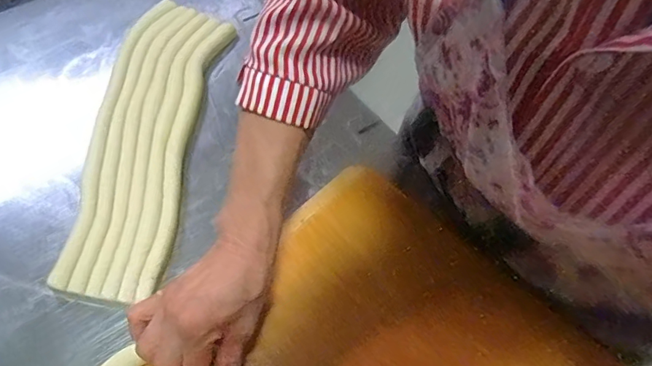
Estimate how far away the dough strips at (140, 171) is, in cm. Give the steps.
Edges: (186, 6), (96, 301)
Real span ≈ 33.7 cm
Span in the image = √((186 − 96)² + (301 − 6)²) = 308 px
Focal length ≈ 490 px
Depth = focal length × real span / span in the image = 490 × 33.7 / 308 = 53.6 cm
